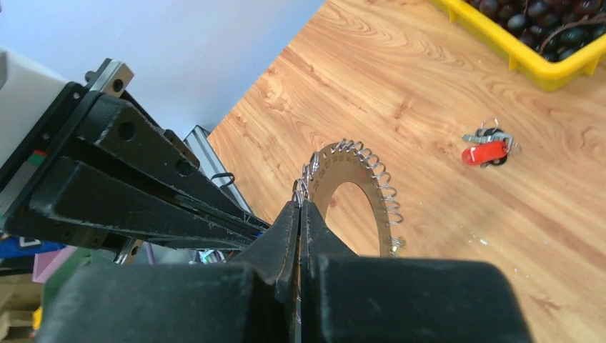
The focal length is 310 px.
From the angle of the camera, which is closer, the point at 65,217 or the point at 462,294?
the point at 462,294

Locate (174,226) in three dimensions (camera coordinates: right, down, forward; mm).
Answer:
(-60, 27, 145)

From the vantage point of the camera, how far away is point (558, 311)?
11.23 inches

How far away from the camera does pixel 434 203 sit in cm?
37.9

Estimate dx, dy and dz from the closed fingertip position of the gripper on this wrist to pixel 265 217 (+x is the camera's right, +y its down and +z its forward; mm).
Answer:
(-52, 62, 365)

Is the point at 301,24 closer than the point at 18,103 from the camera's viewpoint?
No

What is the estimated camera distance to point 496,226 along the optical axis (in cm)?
33.6

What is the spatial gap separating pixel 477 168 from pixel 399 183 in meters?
0.094

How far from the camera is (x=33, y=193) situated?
0.352 feet

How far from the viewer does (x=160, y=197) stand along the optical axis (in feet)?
0.475

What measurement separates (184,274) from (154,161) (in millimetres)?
115

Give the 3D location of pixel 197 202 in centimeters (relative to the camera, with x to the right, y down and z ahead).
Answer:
(-5.1, 1.6, 15.3)

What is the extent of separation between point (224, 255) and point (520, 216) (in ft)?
1.376

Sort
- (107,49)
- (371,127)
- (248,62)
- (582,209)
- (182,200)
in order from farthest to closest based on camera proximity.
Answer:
(248,62) → (107,49) → (371,127) → (582,209) → (182,200)

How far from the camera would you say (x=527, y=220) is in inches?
12.70

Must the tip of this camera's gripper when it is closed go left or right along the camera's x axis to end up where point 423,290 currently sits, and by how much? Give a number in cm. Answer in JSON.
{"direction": "right", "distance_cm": 1.9}

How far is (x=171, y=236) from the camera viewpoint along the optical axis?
0.146 m

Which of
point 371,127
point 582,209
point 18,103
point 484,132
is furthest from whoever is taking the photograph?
point 371,127

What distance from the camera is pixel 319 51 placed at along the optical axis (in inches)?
23.33

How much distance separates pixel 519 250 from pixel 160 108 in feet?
2.173

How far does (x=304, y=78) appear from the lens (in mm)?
587

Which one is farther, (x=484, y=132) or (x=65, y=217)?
(x=484, y=132)

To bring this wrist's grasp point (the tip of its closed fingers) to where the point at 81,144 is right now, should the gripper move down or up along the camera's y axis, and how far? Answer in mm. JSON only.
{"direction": "up", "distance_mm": 28}

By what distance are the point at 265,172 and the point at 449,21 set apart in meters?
0.380

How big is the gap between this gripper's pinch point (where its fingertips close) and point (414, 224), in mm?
282

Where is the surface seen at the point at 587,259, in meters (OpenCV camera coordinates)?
(0.272, 0.085, 0.288)

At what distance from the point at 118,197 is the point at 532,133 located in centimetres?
41.3
